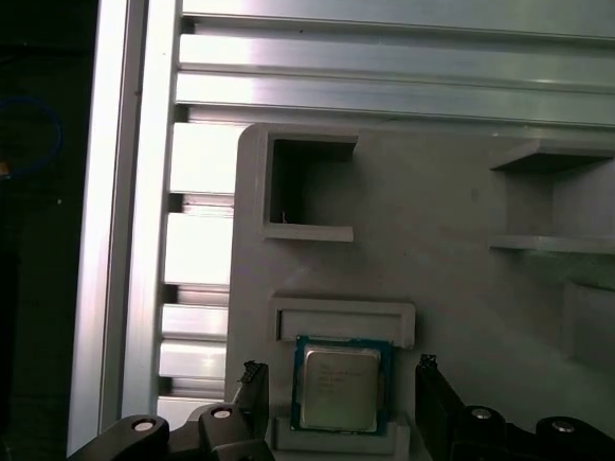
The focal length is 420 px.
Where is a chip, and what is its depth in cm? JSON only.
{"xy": [341, 392], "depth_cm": 16.1}
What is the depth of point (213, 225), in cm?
18.4
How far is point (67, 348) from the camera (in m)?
1.02
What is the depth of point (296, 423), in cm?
16.3
